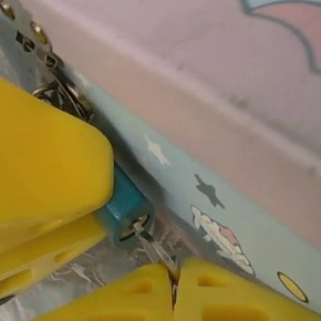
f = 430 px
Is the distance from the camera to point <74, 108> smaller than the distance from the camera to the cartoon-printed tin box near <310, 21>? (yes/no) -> No.
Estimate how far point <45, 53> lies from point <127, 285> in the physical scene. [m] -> That's roughly 0.052 m.
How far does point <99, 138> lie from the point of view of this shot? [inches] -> 3.5 in from the camera.
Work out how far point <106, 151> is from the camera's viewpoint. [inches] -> Looks like 3.6 in.
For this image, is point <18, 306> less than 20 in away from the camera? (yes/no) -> Yes.
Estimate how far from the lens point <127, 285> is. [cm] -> Depth: 8.3 cm.
